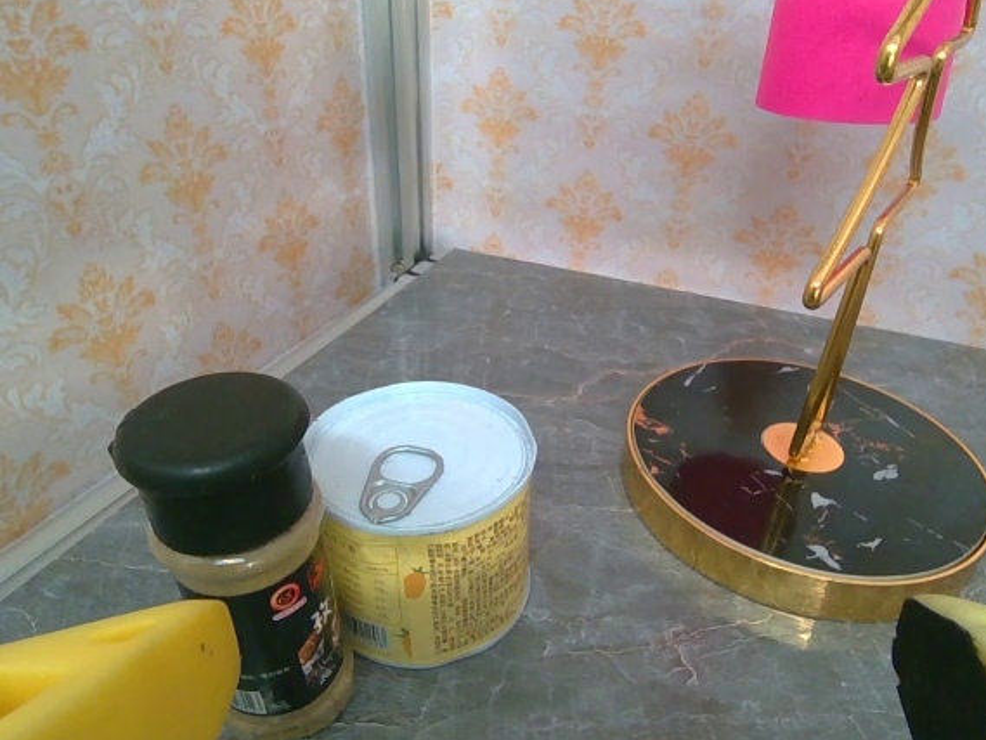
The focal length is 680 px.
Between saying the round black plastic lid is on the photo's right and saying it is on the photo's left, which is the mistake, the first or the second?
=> the first
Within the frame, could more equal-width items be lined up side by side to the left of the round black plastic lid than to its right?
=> no
